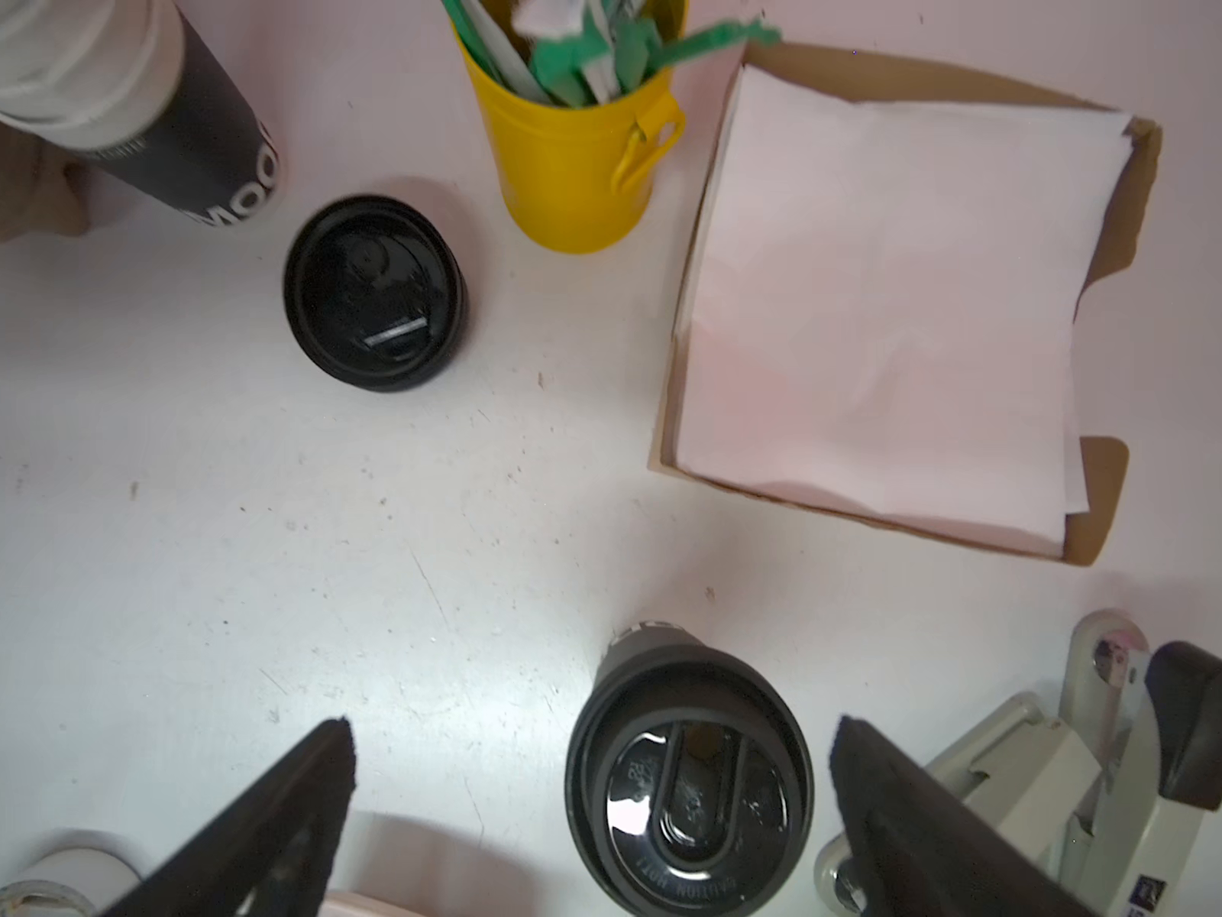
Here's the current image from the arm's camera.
A grasp on the black cup lid at x=374, y=281 requires a jaw opening of about nine centimetres.
